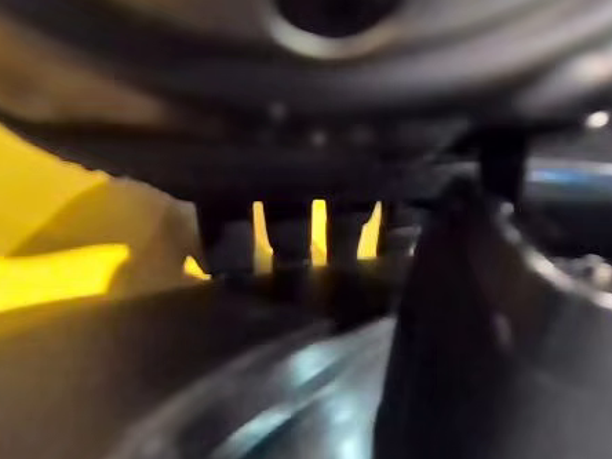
* **pixel (137,204) distance to camera:** 4.7 inches
* **pixel (146,196) farther than pixel (281,327) by:** 1.1 inches
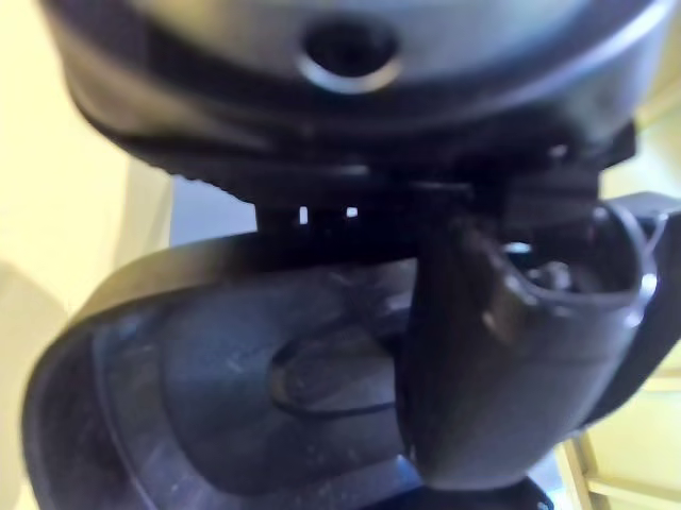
* **pixel (652,286) distance to camera:** 1.9 inches
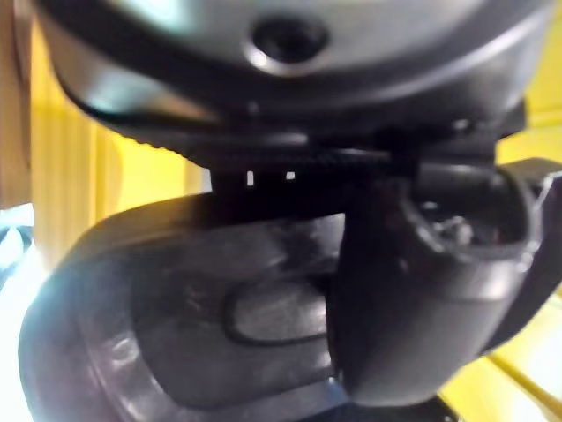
* **pixel (383,357) distance to camera:** 2.4 inches
